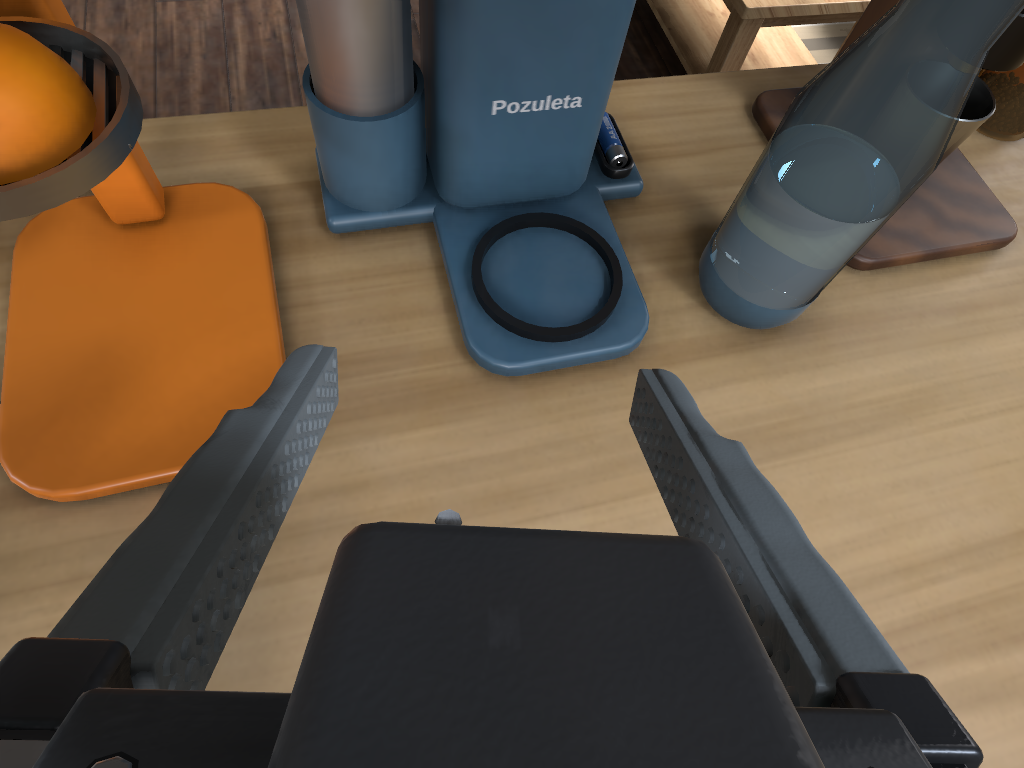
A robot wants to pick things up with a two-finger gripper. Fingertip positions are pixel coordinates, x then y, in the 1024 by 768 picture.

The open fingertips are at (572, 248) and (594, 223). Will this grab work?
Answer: No

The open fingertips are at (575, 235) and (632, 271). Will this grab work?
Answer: No

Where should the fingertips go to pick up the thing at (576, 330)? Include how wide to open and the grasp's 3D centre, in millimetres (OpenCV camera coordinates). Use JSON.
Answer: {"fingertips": [[591, 287], [634, 298]], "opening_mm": 29, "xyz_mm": [67, -60, 407]}

